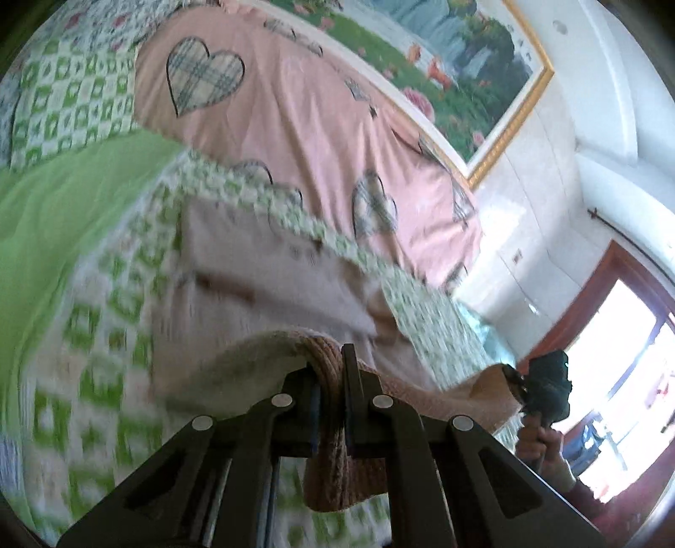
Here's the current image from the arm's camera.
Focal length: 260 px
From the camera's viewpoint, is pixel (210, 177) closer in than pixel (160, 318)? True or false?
false
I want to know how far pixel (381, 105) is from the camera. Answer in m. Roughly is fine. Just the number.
0.65
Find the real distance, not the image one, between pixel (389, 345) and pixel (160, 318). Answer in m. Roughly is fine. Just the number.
0.39
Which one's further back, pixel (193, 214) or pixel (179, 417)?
pixel (193, 214)
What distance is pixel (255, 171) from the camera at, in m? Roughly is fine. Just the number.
0.57
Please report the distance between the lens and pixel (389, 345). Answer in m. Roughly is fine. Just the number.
0.48
